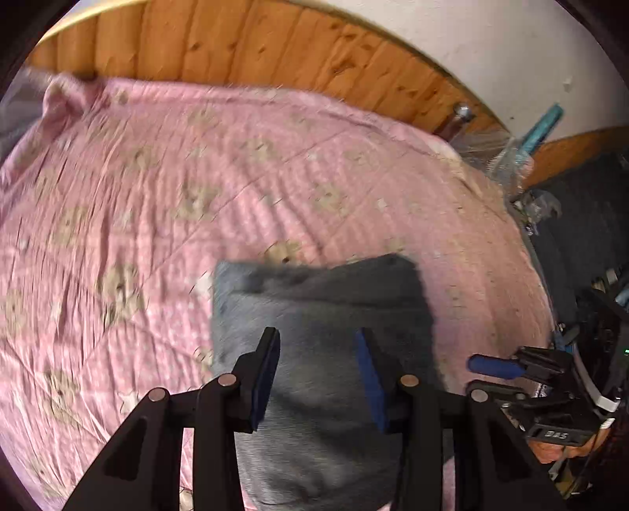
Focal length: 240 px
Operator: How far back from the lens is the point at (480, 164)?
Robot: roughly 29.6in
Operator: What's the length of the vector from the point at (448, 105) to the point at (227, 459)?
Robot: roughly 33.1in
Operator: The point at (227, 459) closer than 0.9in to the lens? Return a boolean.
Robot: false
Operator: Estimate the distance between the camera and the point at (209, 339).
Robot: roughly 7.1in
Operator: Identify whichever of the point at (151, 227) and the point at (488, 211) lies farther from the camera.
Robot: the point at (488, 211)
